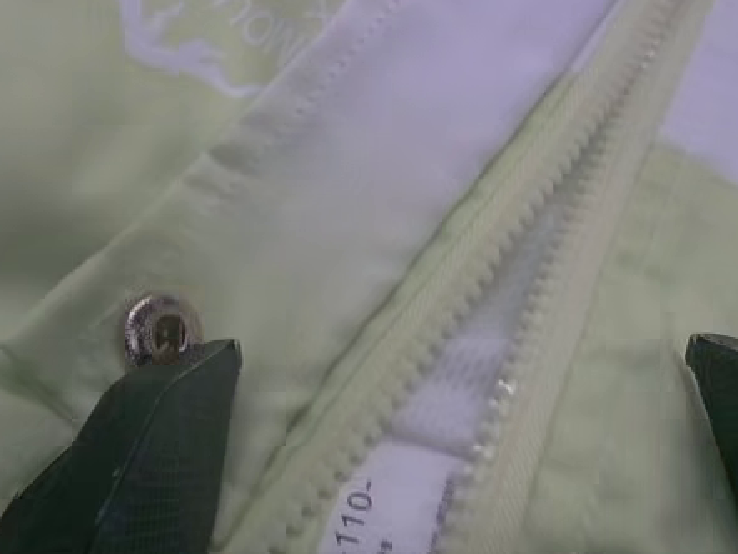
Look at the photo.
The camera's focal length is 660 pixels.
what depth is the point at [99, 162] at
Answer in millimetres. 106 mm.
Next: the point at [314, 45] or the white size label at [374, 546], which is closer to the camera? The white size label at [374, 546].
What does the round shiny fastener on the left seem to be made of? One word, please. Metal
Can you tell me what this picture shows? A close-up of a pale green garment with a partly open zipper, a metal snap and a white label inside, seen between two dark gripper fingers.
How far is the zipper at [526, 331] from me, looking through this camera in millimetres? 103 mm.
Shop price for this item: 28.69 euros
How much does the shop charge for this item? 28.69 euros
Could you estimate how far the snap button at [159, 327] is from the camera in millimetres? 96 mm.
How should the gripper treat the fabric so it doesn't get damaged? Grip gently, avoid snagging it
